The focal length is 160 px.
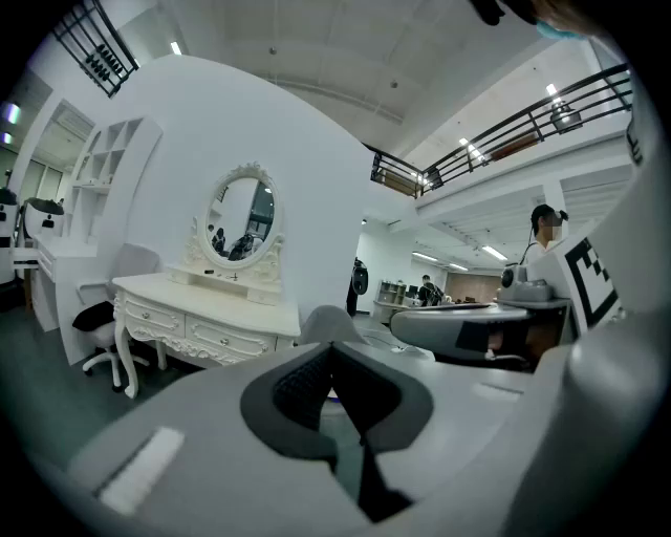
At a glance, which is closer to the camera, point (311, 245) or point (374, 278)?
point (311, 245)

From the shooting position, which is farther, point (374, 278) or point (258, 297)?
point (374, 278)

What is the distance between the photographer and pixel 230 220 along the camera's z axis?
91.4cm

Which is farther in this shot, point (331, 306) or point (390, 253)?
point (390, 253)

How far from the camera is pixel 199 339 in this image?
0.518 meters

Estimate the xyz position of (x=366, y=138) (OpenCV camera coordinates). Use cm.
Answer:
(76.8, -302.7, 311.1)

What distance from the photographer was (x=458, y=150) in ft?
7.200

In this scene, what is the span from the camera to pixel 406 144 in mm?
2930

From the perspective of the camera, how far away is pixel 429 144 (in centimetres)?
267.0

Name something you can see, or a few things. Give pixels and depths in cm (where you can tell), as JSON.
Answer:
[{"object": "dressing table", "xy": [199, 320], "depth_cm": 51.5}, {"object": "oval mirror", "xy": [238, 215]}]

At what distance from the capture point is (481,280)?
4.240 meters

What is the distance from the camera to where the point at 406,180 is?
329.0 cm

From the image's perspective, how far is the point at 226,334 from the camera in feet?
1.782

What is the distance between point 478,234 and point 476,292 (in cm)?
228.5

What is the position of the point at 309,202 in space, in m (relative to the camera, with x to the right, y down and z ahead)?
(-0.166, -0.439, 1.038)

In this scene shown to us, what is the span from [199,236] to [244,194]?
403 mm

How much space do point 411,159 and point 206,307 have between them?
4.646 meters

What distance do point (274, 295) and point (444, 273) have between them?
20.253 ft
